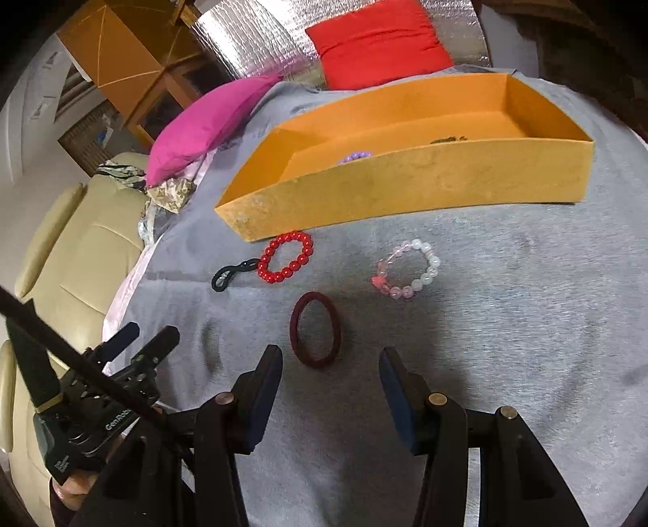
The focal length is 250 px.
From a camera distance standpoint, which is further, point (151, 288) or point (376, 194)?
point (151, 288)

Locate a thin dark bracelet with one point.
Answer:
(448, 140)

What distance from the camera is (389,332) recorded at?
6.04 inches

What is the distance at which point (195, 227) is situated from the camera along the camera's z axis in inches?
16.32

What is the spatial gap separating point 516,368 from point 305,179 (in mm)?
199

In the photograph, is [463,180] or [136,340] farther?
[136,340]

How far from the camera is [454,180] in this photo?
0.505ft

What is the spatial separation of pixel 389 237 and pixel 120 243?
2.737ft

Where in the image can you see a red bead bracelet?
(285, 262)

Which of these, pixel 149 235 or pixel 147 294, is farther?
pixel 149 235

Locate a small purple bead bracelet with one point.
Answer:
(356, 156)

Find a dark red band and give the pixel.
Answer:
(316, 334)

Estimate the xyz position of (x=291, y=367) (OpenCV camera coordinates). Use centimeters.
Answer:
(-2.7, 5.9, 17.4)

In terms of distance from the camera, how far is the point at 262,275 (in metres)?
0.239

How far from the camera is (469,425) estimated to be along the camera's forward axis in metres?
0.066

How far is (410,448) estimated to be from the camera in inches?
2.59

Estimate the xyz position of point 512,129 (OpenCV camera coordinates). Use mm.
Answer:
(217, -184, 189)

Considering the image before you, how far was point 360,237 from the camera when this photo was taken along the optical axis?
20.5 cm

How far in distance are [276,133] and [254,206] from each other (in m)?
0.195

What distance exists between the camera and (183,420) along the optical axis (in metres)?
0.068

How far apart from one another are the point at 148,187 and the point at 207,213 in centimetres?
44.3
